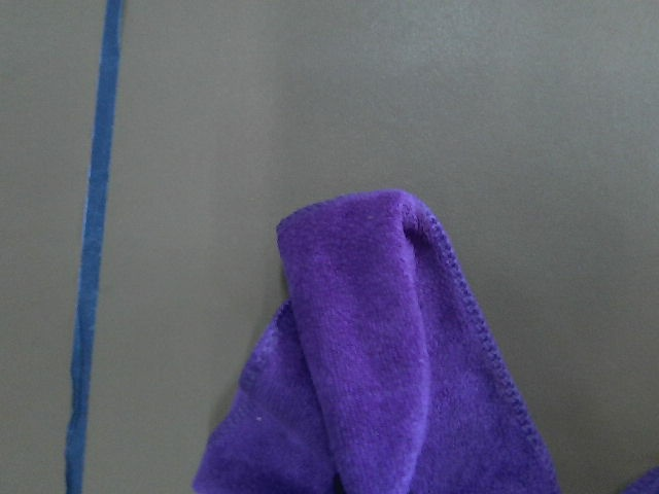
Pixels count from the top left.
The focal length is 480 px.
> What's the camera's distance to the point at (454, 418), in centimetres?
18.0 cm
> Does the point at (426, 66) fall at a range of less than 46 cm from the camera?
Yes
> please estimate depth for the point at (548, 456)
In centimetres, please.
18.5 cm
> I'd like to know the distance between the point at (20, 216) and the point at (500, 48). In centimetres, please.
22.7 cm
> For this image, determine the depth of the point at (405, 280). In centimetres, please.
17.8 cm
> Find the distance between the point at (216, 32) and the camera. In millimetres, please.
212 mm
